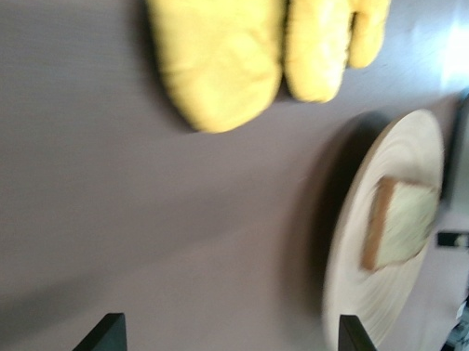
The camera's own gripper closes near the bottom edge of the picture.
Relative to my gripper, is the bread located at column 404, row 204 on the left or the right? Right.
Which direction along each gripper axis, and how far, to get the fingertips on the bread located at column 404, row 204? Right 7.9 inches / up 1.2 inches / forward 11.8 inches.
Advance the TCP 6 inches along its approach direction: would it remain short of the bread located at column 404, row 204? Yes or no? Yes.
